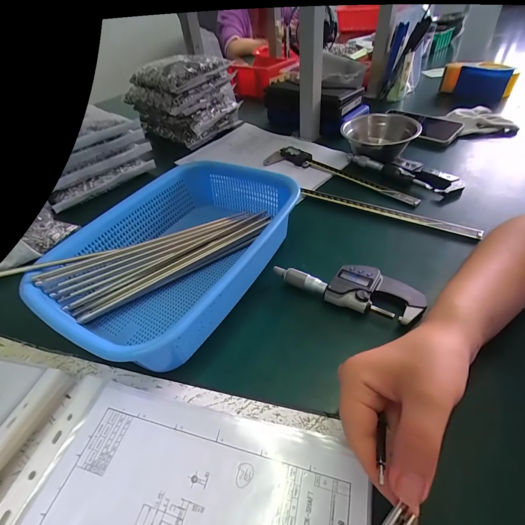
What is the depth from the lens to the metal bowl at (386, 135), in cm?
53.4
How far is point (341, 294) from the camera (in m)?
0.304
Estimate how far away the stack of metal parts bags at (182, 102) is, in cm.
65.6
